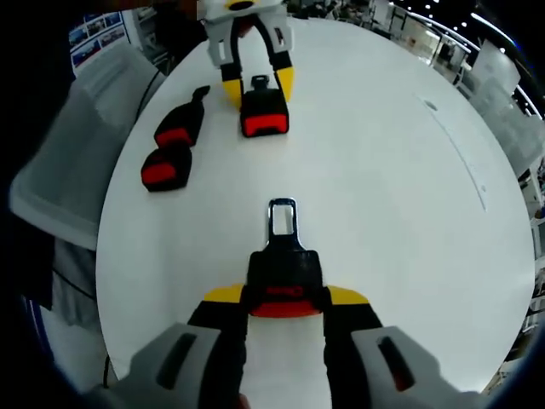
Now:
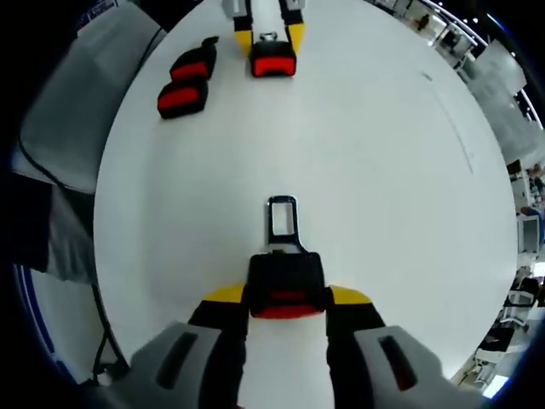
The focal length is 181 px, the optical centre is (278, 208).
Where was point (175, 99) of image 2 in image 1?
[156, 175]
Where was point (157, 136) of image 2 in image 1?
[146, 209]
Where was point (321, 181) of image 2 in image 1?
hidden
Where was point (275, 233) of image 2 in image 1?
moved
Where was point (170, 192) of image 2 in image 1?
[159, 274]
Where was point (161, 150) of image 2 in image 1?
[149, 226]
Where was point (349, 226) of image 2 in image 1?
hidden
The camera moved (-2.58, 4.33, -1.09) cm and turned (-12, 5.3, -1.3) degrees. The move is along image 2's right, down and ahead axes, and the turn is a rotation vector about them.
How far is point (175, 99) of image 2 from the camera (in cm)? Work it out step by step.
Match in image 1: (156, 175)
Lens distortion: too large to triangulate
Depth ≈ 12.9 cm
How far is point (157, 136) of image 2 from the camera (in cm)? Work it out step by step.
Match in image 1: (146, 209)
Lens distortion: too large to triangulate
Depth ≈ 14.9 cm
